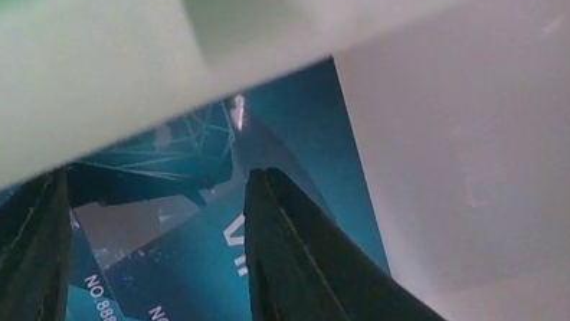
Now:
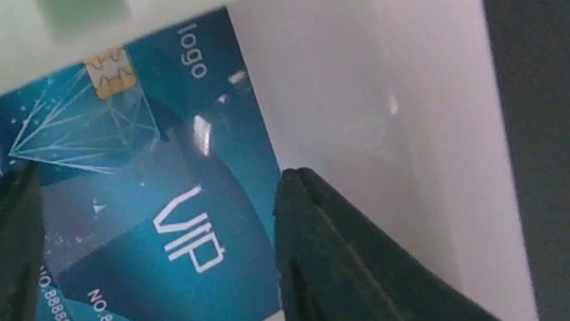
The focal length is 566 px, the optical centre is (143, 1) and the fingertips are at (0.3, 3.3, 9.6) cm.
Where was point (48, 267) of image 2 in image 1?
[103, 278]
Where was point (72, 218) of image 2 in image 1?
[135, 229]
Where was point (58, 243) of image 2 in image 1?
[118, 258]
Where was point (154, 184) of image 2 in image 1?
[226, 193]
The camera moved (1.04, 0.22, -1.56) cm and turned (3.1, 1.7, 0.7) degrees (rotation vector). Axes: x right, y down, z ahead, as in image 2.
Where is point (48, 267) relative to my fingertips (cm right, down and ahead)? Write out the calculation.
In image 1: (103, 278)
Lens distortion: small
Corrected for the turn = (103, 278) rotated by (-3.1, -1.7, -0.7) degrees = (88, 318)
Disparity in y = 318 - 267 = 51 px
Pixels from centre = 318 - 1 = 317 px
Depth = (focal length · move down - pixels from centre · move ahead) / disparity = (566 · 0.22 - 317 · (-1.56)) / 51 = (124.52 - (-494.52)) / 51 = 619.04 / 51 = 12.1 cm
Right of the camera = (x - centre x) · depth / focal length = (48 - 143) · 12.1 / 566 = -2.0 cm
Down from the camera = (y - centre y) · depth / focal length = (267 - 1) · 12.1 / 566 = 5.7 cm
From the fingertips = (right, down, depth) - fingertips = (-2.0, 5.7, 12.1) - (0.3, 3.3, 9.6) = (-2.3, 2.4, 2.5) cm
Between the fingers? no
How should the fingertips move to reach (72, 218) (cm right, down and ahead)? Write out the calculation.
In image 1: (135, 229)
Lens distortion: small
Corrected for the turn = (135, 229) rotated by (-3.1, -1.7, -0.7) degrees = (121, 266)
Disparity in x = 121 - 72 = 49 px
Pixels from centre = 121 - 143 = -22 px
Depth = (focal length · move right - pixels from centre · move ahead) / disparity = (566 · 1.04 - (-22) · (-1.56)) / 49 = (588.64 - 34.32) / 49 = 554.32 / 49 = 11.3 cm
Right of the camera = (x - centre x) · depth / focal length = (72 - 143) · 11.3 / 566 = -1.4 cm
Down from the camera = (y - centre y) · depth / focal length = (218 - 1) · 11.3 / 566 = 4.3 cm
From the fingertips = (right, down, depth) - fingertips = (-1.4, 4.3, 11.3) - (0.3, 3.3, 9.6) = (-1.7, 1.0, 1.7) cm
Between the fingers? maybe
